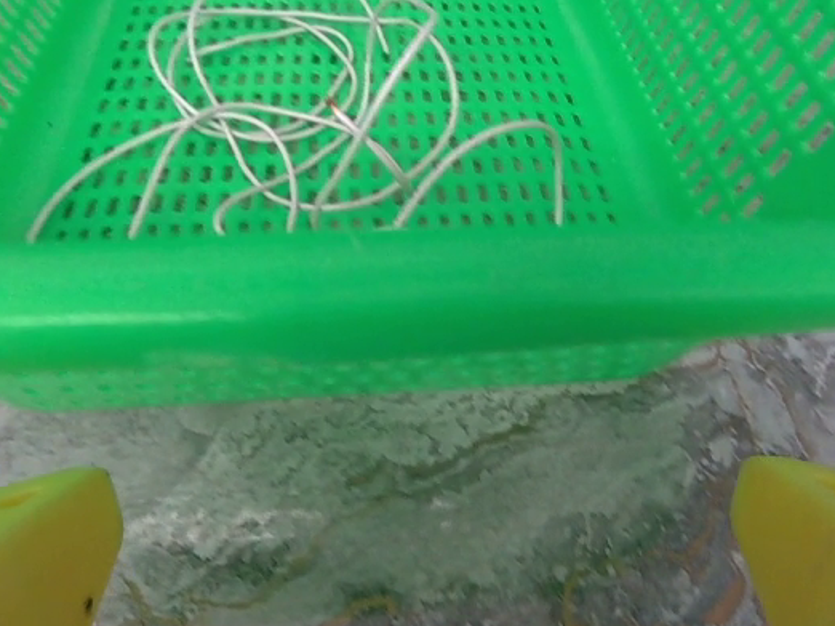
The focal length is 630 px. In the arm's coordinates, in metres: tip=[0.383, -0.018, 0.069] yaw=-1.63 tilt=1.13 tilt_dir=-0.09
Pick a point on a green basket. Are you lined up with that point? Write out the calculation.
Green basket: at (386, 288)
Going straight down, the gripper lands at: (426, 493)
Error right in the image ≈ -0.006 m
Error up in the image ≈ 0.007 m
Image right, in the arm's axes = (cos(yaw), sin(yaw)) = (cos(-1.63), sin(-1.63)) = (-0.059, -0.998)
Image up, in the arm's axes = (-sin(yaw), cos(yaw)) = (0.998, -0.059)
Move = error right · image right + error up · image up = -0.006 · (-0.059, -0.998) + 0.007 · (0.998, -0.059) = (0.007, 0.006) m
New position = tip + move = (0.383, -0.018) + (0.007, 0.006) = (0.390, -0.012) m
Length of the move = √(0.007² + 0.006²) = 0.009 m
Lined up (within 0.02 m)? 0.009 < 0.02, so yes
